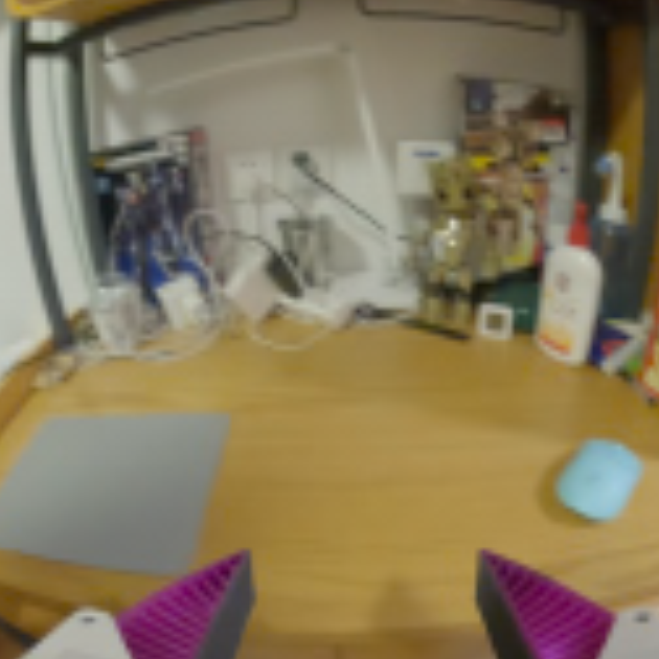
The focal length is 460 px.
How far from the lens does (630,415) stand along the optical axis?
0.43m

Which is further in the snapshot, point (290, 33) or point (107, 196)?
point (107, 196)

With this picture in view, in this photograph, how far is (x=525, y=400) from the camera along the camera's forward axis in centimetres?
47.6

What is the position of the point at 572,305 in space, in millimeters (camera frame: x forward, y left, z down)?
(496, -290, -35)

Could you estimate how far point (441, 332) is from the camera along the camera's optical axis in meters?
0.63

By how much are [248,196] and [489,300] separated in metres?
0.43

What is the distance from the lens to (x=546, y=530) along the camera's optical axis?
1.033 feet

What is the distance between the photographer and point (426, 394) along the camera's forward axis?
1.642 feet

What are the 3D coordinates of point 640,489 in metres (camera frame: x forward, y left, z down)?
(0.333, -0.289, 0.141)

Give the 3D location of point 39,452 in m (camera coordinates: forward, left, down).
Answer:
(0.452, 0.351, 0.135)

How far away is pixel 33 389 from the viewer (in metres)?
0.58

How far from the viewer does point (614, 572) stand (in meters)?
0.26

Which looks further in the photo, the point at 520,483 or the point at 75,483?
the point at 75,483

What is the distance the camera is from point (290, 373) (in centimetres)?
56.3

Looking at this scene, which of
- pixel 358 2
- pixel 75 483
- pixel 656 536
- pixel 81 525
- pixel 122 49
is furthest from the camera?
pixel 122 49

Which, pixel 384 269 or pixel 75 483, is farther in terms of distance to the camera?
pixel 384 269

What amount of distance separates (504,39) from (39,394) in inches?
36.07

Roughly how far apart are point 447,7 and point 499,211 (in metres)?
0.36

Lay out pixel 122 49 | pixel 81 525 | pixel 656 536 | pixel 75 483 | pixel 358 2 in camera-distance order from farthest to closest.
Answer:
pixel 122 49 → pixel 358 2 → pixel 75 483 → pixel 81 525 → pixel 656 536

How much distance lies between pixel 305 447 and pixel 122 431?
0.717 feet

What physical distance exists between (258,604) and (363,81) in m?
0.72

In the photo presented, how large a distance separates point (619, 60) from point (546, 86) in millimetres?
148

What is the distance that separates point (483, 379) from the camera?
1.702ft
